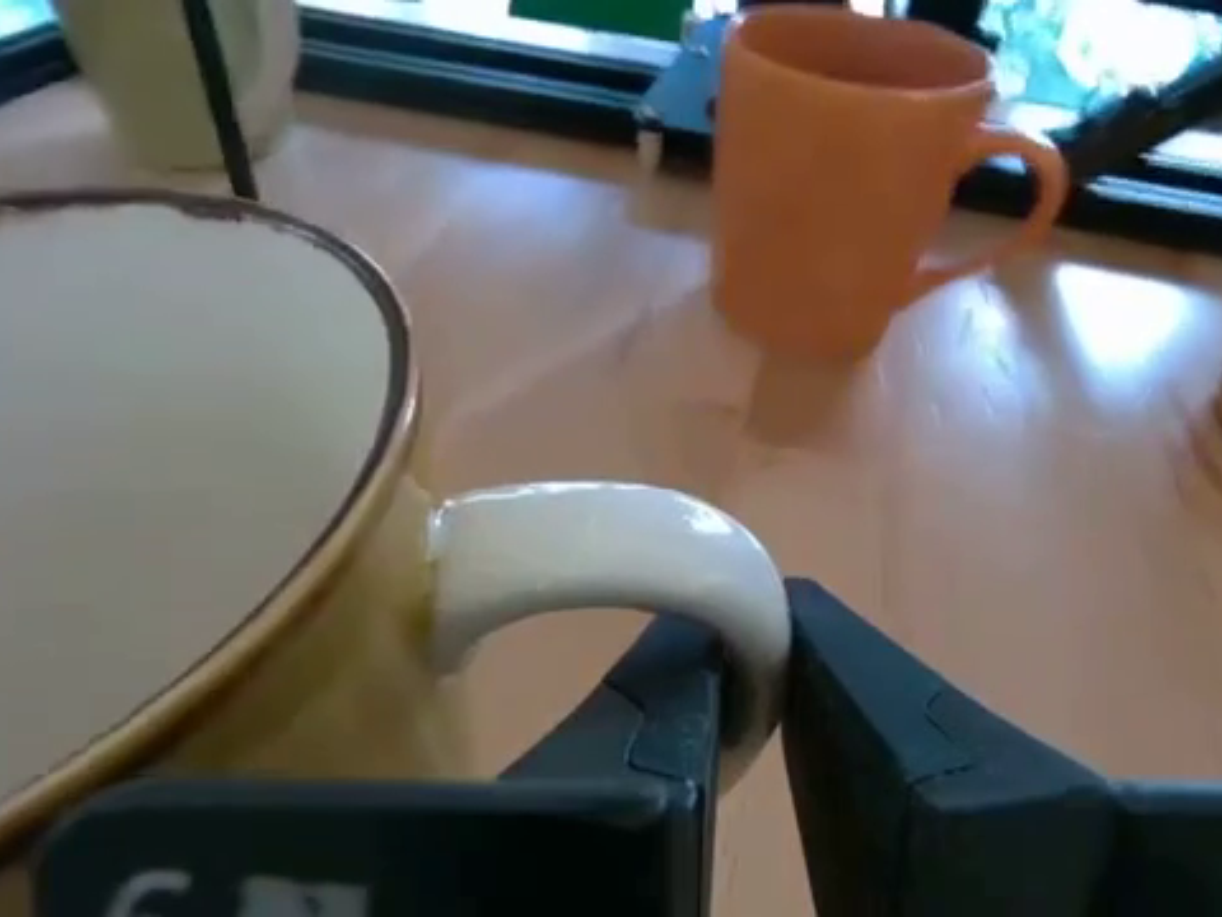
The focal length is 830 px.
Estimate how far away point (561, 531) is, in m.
0.086
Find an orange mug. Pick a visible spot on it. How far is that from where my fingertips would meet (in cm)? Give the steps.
Where the fingertips would meet: pixel (743, 611), depth ~ 11.0 cm
Orange mug: pixel (854, 136), depth ~ 24.3 cm
Forward = object depth - fingertip depth = 24.3 - 11.0 = 13.3 cm
Right of the fingertips ~ 4.5 cm
Down from the fingertips ~ -11.7 cm
Total distance = sqrt(forward**2 + right**2 + down**2) = sqrt(13.3**2 + 4.5**2 + (-11.7)**2) = 18.3 cm
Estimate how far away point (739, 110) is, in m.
0.258
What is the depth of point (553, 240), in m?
0.342
